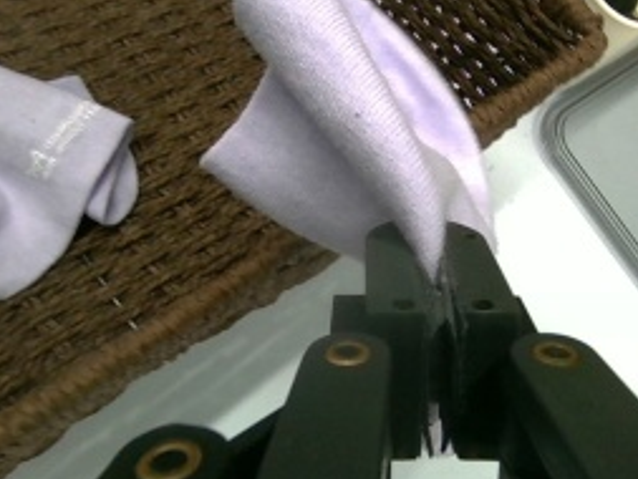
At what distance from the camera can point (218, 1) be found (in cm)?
29.6

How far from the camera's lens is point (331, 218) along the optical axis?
0.420 ft

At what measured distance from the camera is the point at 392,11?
0.278 m

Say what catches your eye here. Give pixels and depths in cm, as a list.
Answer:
- brown wicker basket (213, 16): 29.3 cm
- pale lavender sock (351, 119): 9.5 cm

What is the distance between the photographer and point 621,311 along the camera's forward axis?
0.298 meters

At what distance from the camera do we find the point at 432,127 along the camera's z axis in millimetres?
133

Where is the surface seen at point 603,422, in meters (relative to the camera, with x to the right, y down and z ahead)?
(0.031, 0.020, 0.057)

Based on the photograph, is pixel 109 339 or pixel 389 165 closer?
pixel 389 165

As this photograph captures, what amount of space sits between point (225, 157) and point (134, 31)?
18.9 cm

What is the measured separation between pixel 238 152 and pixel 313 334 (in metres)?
0.148

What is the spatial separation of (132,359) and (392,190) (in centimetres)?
7.9

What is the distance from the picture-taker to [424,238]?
10.0 centimetres

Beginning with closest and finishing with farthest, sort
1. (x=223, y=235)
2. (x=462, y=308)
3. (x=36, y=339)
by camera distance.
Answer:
(x=462, y=308) < (x=36, y=339) < (x=223, y=235)

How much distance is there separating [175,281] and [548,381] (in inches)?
8.10

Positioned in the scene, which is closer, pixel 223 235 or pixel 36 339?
pixel 36 339

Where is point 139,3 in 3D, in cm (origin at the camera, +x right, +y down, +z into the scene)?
(-9.2, -12.2, 28.7)

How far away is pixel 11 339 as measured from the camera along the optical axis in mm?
230

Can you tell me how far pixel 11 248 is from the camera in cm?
23.5
